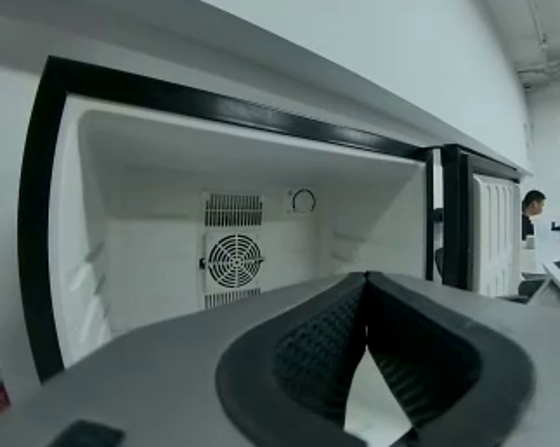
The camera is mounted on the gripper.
### Is the surface at 378,167 nearer to the camera than the surface at 536,58, or the other way round? Answer in a sentence.
The surface at 378,167 is the nearer one.

### Is it the surface at 484,132 or the surface at 411,259 that's farther from the camera? Answer in a sentence.
I think the surface at 484,132.

### What's the depth of the surface at 541,158 in this frame? Tell me briefly.
Close to 104.8 in.

### what depth is the surface at 550,16 at
Tell me briefly.
Looks like 48.2 in.

### I want to know how far the surface at 384,215 is from the camera. Answer in a sentence.
It's roughly 14.4 in from the lens.

